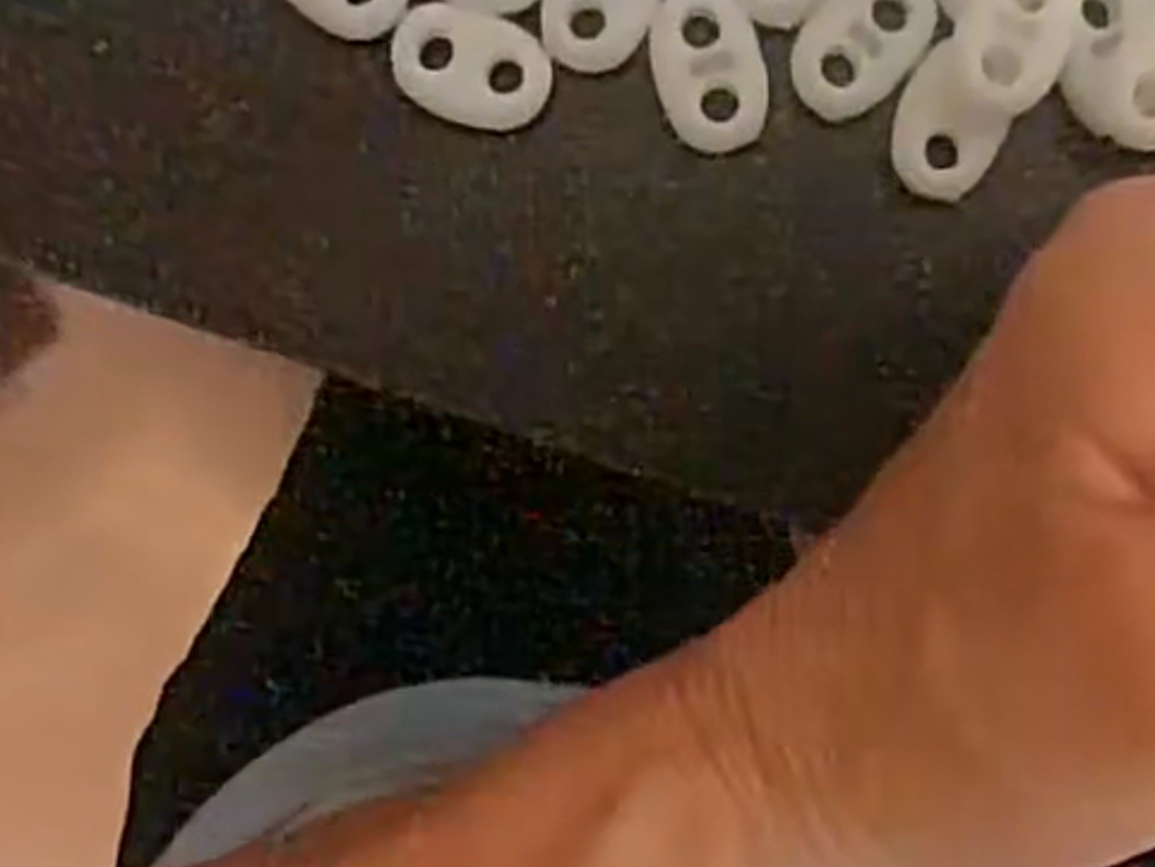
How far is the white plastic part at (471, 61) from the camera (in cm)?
21.4
